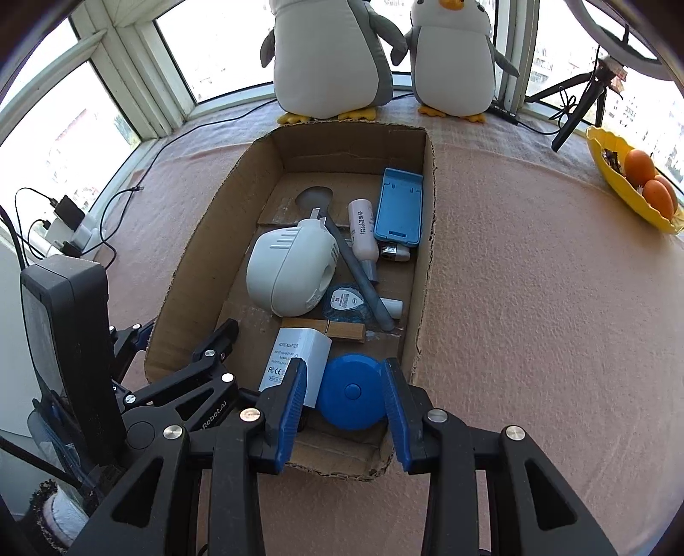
Input: Do you think the white round casing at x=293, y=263 is narrow enough for the gripper fingers if they open to 20 centimeters? Reply YES or NO.
Output: YES.
Input: What camera-frame translation would place the blue round disc at x=350, y=402 exactly where the white round casing at x=293, y=263 is (left/right, up/down, forward/back)? I need it in centimetres.
Output: Left: 3.5 centimeters, up: 8.6 centimeters and forward: 0.6 centimeters.
